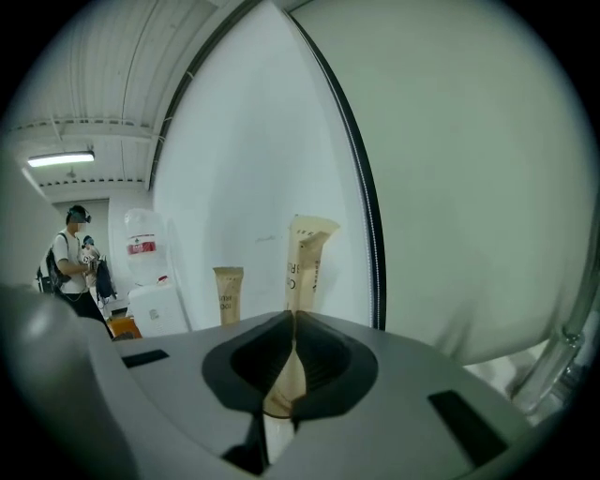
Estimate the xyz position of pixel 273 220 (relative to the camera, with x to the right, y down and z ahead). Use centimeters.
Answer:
(-3.6, -3.0, 20.7)

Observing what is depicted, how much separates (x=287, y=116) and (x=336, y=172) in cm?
13.0

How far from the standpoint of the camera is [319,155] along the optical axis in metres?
0.16

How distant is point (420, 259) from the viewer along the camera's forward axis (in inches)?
8.68

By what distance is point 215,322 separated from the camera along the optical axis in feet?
1.35

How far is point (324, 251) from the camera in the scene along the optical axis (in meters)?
0.16

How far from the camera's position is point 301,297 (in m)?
0.11

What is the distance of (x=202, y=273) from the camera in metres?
0.41

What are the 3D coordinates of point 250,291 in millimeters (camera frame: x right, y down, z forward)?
(-89, 96, 257)

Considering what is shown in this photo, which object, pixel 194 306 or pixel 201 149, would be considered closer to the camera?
pixel 201 149

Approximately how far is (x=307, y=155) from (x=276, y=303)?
0.735ft

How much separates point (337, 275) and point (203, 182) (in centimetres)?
42.6

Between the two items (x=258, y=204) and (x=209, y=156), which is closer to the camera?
(x=258, y=204)

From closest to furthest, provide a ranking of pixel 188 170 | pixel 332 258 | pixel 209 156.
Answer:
1. pixel 332 258
2. pixel 209 156
3. pixel 188 170

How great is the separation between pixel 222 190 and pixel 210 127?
26.4 cm

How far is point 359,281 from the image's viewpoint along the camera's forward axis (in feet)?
0.55

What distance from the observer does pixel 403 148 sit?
21.5cm

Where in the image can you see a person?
[75, 252]
